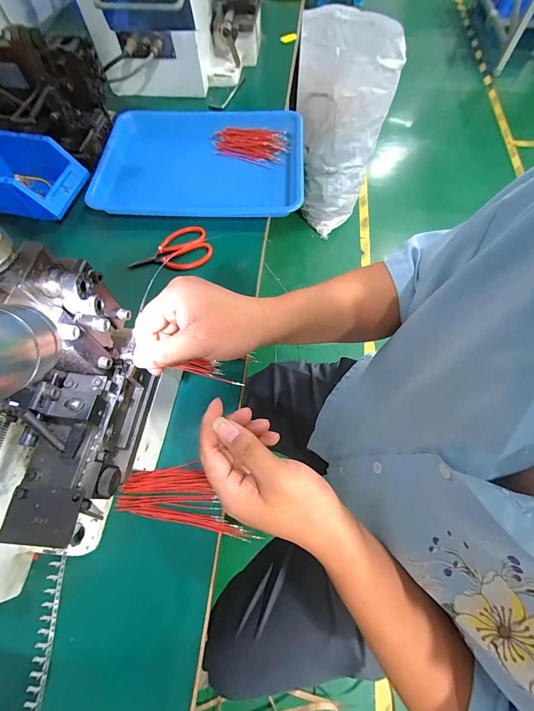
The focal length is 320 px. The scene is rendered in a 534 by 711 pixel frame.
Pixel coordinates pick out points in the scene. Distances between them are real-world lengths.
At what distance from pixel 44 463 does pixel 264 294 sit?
3.738 feet

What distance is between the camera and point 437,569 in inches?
9.38

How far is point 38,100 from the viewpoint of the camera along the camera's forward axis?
18.13 inches

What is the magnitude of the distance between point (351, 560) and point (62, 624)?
0.260m

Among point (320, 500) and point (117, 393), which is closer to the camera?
point (320, 500)

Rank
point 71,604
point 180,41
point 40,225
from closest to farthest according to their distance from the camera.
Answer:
1. point 71,604
2. point 40,225
3. point 180,41

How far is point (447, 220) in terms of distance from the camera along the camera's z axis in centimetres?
167.0

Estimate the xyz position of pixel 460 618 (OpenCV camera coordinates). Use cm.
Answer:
(13.0, 17.7, 21.2)

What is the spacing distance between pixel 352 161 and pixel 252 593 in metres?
1.351

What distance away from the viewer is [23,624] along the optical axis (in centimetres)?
28.1

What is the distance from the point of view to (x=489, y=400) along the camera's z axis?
0.220 m

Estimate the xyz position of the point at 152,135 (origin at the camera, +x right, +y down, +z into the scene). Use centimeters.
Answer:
(-20.0, -38.5, 55.2)

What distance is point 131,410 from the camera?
284 mm

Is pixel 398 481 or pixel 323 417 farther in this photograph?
pixel 323 417

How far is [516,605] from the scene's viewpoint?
0.651 feet

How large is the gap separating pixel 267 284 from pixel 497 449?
1.181m

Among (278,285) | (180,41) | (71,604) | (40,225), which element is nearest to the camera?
(71,604)

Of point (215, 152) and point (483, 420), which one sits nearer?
point (483, 420)

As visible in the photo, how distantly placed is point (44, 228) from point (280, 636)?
27.32 inches

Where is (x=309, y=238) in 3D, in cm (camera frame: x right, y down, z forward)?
(19.1, -52.8, 142.0)

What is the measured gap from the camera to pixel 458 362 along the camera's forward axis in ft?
0.812

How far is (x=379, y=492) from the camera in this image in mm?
318

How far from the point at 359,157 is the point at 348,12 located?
0.396 metres
